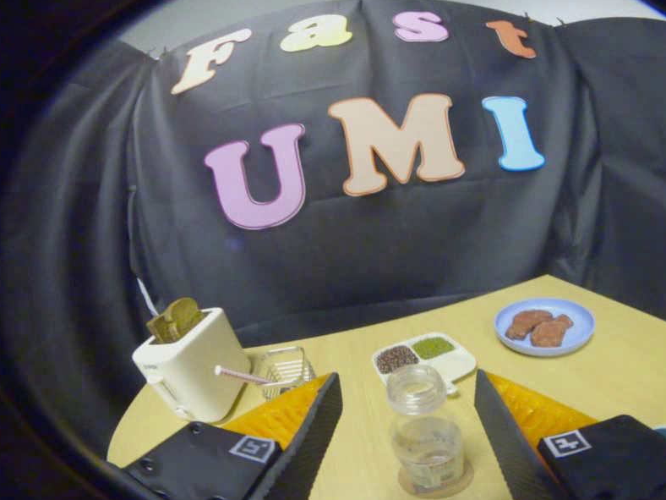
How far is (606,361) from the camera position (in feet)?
0.755

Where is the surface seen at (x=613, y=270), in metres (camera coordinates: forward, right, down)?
(0.622, 1.004, 0.063)

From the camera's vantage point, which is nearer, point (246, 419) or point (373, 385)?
point (246, 419)

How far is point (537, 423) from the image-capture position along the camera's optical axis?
0.061 m

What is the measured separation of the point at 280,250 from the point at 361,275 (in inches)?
8.53

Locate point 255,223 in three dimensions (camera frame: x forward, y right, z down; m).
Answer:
(0.678, -0.197, -0.076)

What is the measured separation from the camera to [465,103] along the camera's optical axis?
2.054 feet

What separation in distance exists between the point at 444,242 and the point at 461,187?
178 mm

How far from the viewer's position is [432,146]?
0.643m

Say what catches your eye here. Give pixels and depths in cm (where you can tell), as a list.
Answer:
- striped straw (240, 375): 29.5 cm
- thin round coaster (457, 486)
- clear bottle (424, 433)
- blue plate (544, 327): 34.8 cm
- wire basket (286, 369)
- white toaster (192, 369): 31.0 cm

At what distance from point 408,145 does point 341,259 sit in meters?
0.373

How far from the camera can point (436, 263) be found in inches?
26.99

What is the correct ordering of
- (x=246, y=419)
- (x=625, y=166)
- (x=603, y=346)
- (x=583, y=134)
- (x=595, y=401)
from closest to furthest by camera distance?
(x=246, y=419)
(x=595, y=401)
(x=603, y=346)
(x=625, y=166)
(x=583, y=134)

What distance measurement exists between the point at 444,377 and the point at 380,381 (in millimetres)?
93

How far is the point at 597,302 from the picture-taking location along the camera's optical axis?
39.6cm

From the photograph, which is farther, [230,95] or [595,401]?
[230,95]

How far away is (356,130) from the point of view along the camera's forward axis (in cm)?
64.1

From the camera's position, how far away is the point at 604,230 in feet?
2.127
